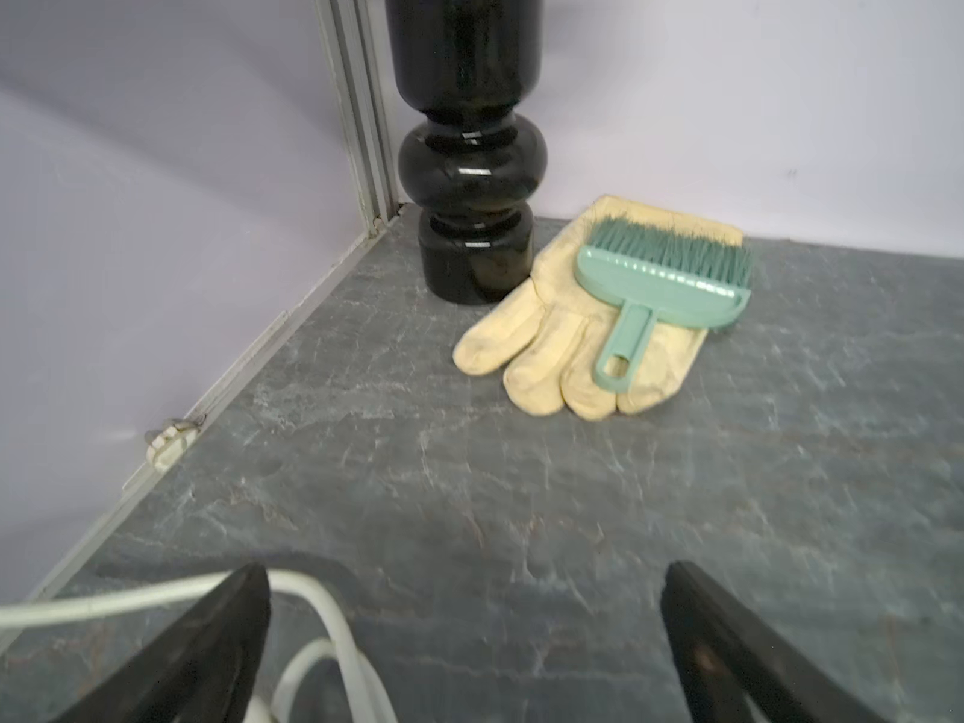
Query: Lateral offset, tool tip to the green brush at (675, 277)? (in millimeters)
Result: Right: 161 millimeters.
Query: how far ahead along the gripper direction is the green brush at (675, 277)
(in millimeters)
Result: 226 millimeters.
